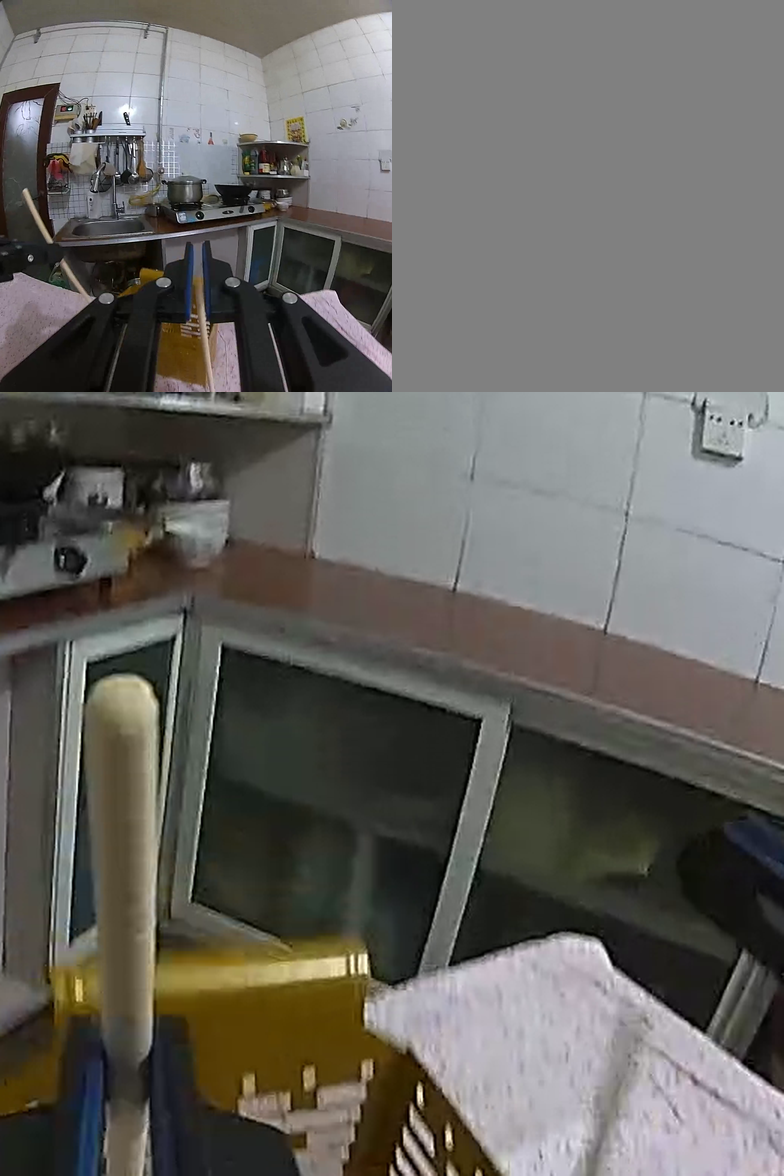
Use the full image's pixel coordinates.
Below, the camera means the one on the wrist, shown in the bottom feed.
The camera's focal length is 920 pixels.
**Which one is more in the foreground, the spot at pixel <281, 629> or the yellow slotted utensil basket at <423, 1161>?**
It looks like the yellow slotted utensil basket at <423, 1161> is nearer.

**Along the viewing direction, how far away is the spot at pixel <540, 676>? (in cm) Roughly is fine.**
Looks like 139 cm.

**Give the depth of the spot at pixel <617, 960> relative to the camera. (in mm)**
Close to 1457 mm.

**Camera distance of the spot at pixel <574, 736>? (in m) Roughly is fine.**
About 1.32 m from the camera.

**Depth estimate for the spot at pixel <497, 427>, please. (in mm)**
The depth is 1784 mm.

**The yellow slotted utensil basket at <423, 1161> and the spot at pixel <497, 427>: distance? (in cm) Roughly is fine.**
~172 cm

